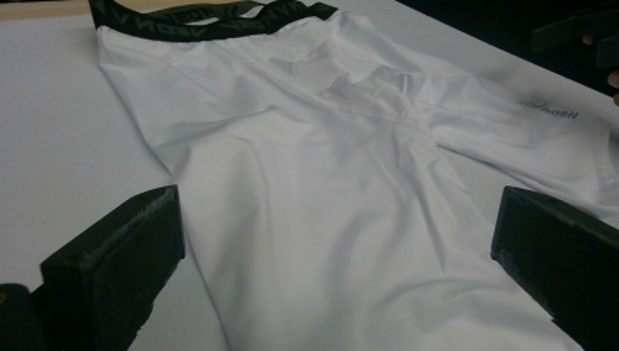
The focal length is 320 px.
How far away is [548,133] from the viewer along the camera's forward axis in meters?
0.349

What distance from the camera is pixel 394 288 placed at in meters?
0.175

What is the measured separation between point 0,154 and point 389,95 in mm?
281

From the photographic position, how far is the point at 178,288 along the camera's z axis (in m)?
0.150

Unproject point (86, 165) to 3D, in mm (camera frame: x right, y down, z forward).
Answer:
(-134, -6, 189)

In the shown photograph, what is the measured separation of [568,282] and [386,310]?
0.361 feet

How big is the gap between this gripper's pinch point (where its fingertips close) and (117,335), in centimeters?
7.5

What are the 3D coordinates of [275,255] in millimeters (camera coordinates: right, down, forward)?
(-19, 43, 173)

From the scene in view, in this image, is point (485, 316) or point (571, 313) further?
point (485, 316)

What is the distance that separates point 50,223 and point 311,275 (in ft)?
0.448

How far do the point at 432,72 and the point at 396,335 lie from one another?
344 mm

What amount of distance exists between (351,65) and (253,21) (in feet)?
0.437

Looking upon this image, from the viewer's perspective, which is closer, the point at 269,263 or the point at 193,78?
the point at 269,263

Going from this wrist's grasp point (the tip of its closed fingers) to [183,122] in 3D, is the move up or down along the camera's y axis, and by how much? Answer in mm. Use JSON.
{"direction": "up", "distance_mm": 47}

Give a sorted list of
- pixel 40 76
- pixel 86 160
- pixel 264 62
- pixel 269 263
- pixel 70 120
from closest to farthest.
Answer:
pixel 269 263
pixel 86 160
pixel 70 120
pixel 40 76
pixel 264 62

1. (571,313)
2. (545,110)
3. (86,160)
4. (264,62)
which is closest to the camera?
(571,313)

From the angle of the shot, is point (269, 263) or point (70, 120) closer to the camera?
point (269, 263)

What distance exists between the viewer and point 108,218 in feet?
0.223

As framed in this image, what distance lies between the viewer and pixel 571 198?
268 mm

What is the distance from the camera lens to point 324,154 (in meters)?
0.239

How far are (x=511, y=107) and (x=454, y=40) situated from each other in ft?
0.669

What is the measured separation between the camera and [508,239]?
3.20 inches

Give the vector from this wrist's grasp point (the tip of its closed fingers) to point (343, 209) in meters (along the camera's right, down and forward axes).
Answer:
(0.013, 0.015, 0.094)

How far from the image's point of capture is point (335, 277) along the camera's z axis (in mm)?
172

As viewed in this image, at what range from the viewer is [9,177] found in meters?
0.173

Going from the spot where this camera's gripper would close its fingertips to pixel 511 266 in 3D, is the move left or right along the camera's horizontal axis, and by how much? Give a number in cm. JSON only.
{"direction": "right", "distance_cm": 4.2}

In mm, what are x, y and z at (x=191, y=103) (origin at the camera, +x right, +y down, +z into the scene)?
(-94, -58, 252)
